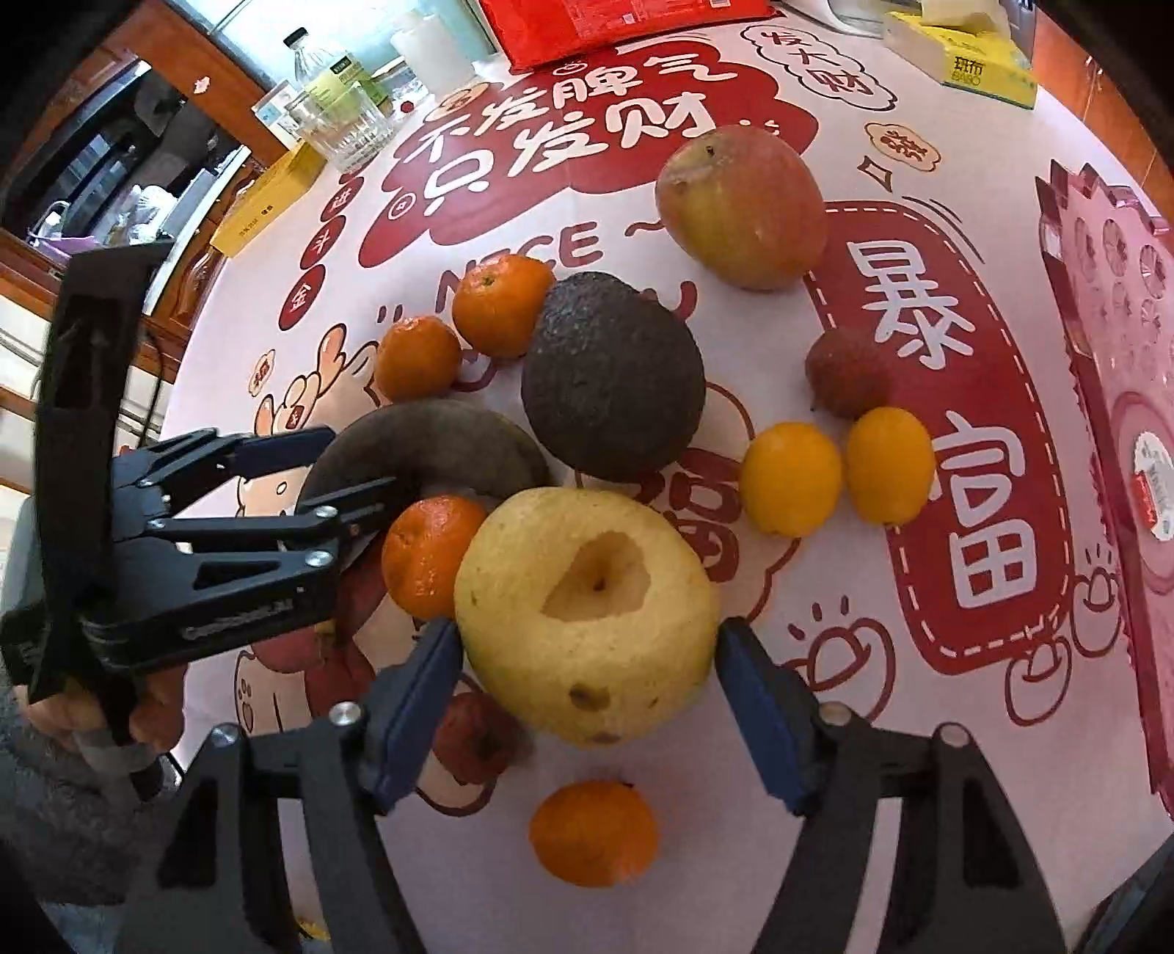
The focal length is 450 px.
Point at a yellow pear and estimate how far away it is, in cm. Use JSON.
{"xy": [588, 613], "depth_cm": 9.9}
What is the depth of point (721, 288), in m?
0.165
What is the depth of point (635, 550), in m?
0.107
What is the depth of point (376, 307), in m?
0.232
